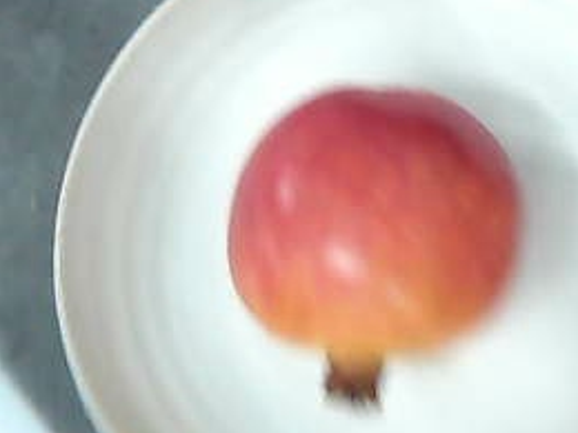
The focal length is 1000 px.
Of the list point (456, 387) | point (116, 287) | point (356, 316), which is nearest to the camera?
point (356, 316)

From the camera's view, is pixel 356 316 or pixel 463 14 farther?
pixel 463 14

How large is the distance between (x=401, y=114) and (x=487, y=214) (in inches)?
1.31

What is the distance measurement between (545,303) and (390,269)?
7.1 cm

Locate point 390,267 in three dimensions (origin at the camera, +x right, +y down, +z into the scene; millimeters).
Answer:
(23, 12, 233)

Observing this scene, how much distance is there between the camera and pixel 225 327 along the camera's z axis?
31.4cm

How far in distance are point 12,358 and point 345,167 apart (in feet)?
0.514

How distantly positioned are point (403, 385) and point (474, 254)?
2.75 inches

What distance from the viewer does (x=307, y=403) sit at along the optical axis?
0.302 metres

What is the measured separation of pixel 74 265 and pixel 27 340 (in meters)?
0.043

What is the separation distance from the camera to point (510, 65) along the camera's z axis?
293mm

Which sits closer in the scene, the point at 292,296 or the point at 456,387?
the point at 292,296

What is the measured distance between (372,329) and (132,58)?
0.122 m

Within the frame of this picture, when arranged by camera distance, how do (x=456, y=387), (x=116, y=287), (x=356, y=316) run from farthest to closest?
1. (x=116, y=287)
2. (x=456, y=387)
3. (x=356, y=316)

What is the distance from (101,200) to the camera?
31.7 cm

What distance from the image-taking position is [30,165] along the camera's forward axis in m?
0.348

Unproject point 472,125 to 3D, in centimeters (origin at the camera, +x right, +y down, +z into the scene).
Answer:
(4.8, -2.4, 26.1)

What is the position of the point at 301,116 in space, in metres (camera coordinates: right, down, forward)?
(0.003, -0.025, 0.255)

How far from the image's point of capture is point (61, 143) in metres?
0.345

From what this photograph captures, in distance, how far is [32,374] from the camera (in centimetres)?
34.1

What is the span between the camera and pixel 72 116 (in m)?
0.345

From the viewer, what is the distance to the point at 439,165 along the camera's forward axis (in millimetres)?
242
